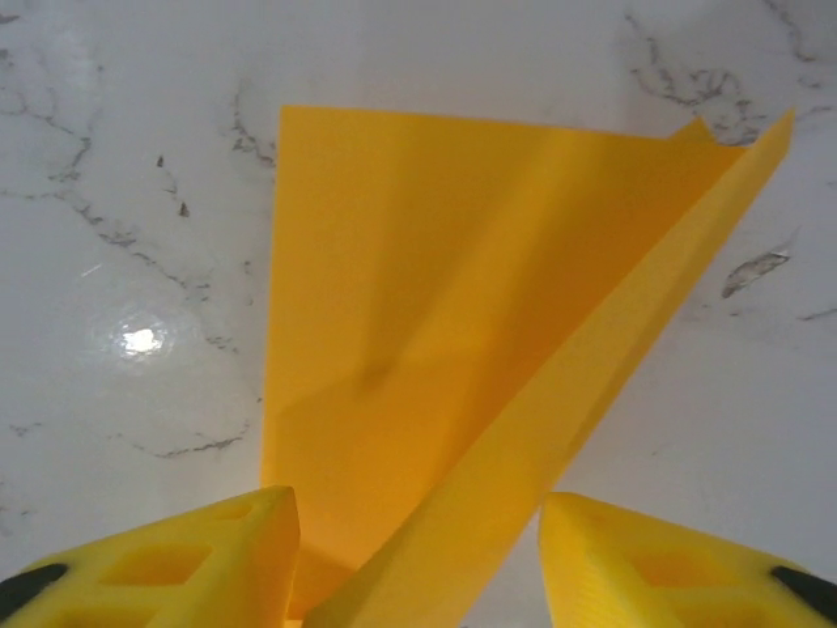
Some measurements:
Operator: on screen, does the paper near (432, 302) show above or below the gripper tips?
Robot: Above
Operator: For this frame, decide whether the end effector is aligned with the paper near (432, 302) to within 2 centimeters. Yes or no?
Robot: No
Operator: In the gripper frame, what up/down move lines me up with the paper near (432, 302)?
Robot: 1.2 inches up
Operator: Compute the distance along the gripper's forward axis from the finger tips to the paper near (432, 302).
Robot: 1.0 inches
